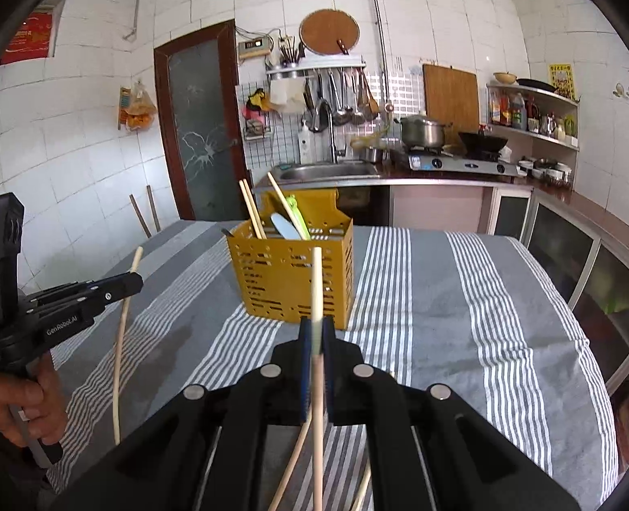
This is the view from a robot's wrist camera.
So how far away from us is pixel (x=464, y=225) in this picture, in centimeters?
Approximately 118 cm.
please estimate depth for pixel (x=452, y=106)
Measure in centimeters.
Depth: 127 cm.
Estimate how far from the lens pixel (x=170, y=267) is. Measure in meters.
Around 0.50 m.
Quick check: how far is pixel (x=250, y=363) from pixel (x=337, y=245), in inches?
I'd say 7 in.
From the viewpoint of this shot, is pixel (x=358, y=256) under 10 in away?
No
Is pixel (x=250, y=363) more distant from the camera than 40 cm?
No
